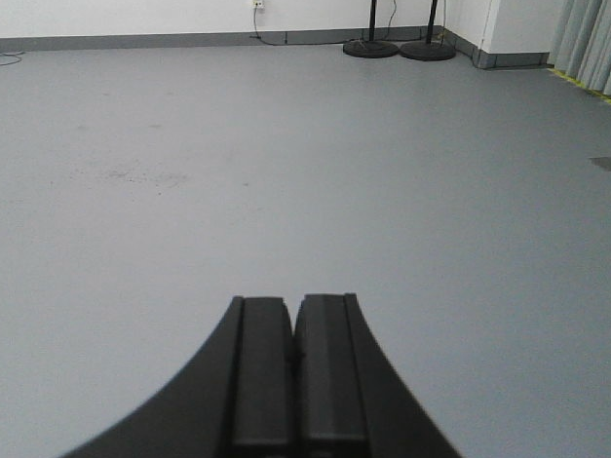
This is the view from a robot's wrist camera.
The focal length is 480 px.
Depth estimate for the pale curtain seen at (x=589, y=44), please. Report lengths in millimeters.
2798 mm
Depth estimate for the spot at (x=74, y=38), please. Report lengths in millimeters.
3395 mm
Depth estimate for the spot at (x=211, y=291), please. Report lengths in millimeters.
1400 mm
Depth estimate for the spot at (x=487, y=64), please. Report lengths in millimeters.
3095 mm
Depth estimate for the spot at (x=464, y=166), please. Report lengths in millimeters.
2025 mm
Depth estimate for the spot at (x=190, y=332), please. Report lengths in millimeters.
1275 mm
